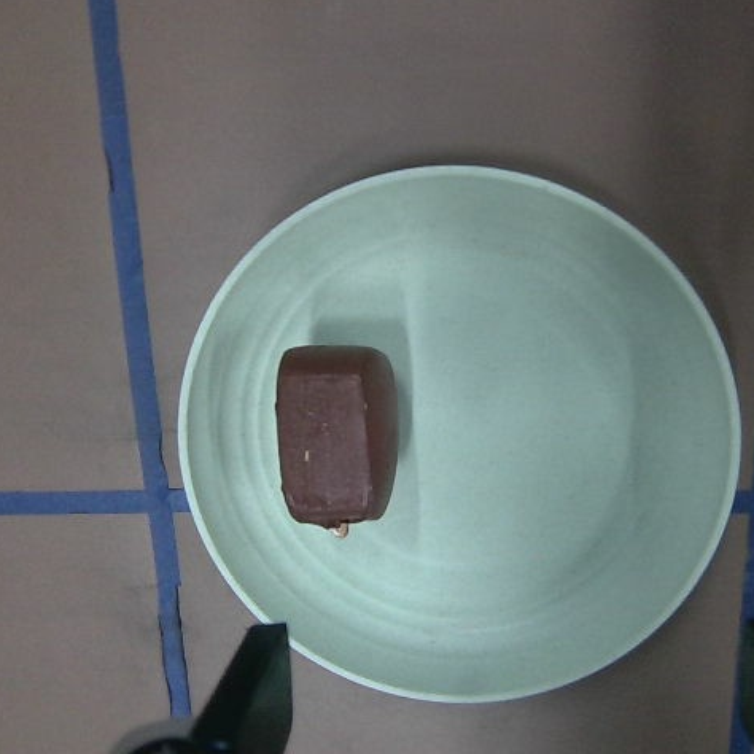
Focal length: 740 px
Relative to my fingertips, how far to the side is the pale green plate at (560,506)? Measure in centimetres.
right 3.0
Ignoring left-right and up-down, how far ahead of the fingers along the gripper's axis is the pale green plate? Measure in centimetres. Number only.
12.8
